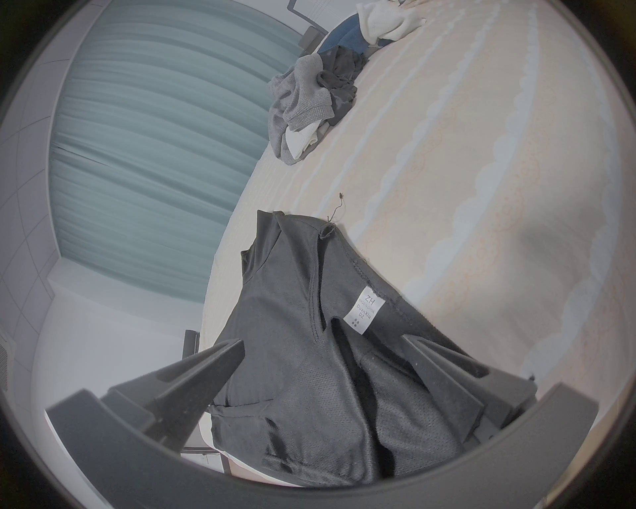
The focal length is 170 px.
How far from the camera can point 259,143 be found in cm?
126.9

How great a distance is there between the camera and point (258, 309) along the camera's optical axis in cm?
26.3

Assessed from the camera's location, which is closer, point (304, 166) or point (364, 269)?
point (364, 269)

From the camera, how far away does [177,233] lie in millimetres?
1480

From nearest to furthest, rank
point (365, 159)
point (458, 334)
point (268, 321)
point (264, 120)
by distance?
point (458, 334), point (365, 159), point (268, 321), point (264, 120)

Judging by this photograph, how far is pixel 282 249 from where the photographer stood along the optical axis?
0.840 ft

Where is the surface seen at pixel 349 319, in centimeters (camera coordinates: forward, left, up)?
(12.7, -2.5, -5.0)

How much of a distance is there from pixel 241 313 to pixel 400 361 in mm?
319

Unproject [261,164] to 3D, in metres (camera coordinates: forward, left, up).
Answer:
(0.818, 0.295, 0.473)

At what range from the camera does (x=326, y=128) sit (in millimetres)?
278

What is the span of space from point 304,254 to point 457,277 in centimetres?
15.1

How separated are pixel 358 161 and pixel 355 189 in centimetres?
4.1

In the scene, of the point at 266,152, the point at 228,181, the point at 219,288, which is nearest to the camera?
the point at 219,288

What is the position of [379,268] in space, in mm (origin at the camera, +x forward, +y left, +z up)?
(123, -46, -11)

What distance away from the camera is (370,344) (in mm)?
103

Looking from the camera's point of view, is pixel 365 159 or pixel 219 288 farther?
pixel 219 288

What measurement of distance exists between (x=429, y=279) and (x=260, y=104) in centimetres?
164.5

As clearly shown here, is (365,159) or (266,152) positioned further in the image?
(266,152)

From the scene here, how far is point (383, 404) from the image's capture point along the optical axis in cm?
7.9

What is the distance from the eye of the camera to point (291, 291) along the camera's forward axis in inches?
8.01

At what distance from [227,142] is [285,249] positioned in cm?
147.7

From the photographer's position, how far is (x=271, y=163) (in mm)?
589

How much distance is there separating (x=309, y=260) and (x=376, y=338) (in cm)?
10.9
